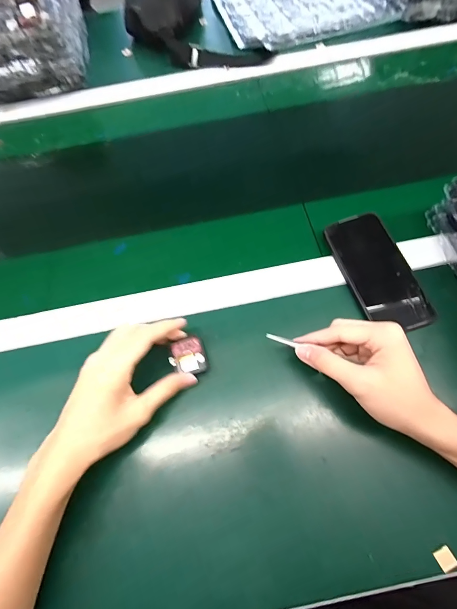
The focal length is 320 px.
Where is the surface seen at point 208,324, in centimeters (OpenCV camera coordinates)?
(-2.6, 2.5, 41.1)

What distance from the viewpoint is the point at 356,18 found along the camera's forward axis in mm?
589

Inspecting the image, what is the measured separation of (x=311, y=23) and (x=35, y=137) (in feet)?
1.989

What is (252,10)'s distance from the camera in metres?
0.622

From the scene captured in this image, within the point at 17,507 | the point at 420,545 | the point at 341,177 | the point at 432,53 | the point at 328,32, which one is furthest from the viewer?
the point at 341,177

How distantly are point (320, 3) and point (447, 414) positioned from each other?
0.759m

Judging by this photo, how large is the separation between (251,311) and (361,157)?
3.422 ft

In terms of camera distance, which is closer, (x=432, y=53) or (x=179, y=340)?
(x=179, y=340)

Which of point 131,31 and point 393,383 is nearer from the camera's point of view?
point 393,383

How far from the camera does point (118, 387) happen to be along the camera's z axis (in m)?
0.295

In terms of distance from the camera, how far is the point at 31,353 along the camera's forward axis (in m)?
0.639

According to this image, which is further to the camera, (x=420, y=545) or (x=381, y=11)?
(x=381, y=11)

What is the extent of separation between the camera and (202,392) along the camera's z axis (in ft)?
1.316

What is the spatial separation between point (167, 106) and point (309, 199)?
773 mm

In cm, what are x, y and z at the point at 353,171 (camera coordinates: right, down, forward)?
(47.6, -51.0, 121.9)

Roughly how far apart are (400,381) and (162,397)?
22.7cm

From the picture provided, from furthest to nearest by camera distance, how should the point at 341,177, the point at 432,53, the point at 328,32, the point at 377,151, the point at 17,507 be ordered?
the point at 341,177 > the point at 377,151 > the point at 432,53 > the point at 328,32 > the point at 17,507

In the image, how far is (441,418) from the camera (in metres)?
0.284

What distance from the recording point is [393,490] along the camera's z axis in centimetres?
35.1

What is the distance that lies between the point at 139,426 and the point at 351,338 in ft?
0.740

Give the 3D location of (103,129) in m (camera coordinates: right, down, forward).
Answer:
(-0.283, -0.398, 0.724)

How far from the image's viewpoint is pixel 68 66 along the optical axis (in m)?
0.574

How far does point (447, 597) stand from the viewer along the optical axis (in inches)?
15.98
